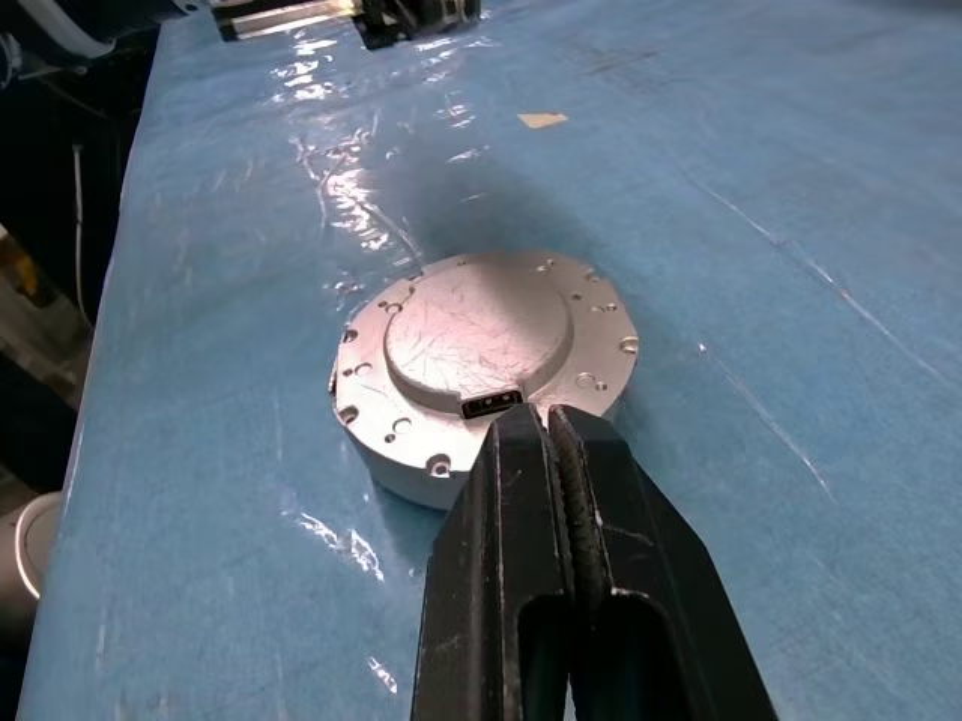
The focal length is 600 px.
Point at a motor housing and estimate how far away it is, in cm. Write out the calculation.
Pixel: (394, 470)
Endpoints: (351, 437), (609, 283)
Apparent size = √((609 − 351)² + (437 − 283)²) = 300 px
Real size ≈ 9.1 cm
Distance = focal length × real size ÷ apparent size = 600 × 9.1 ÷ 300 = 18.2 cm
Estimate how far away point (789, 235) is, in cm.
24.9
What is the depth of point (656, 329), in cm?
22.3
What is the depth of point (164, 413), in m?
0.241
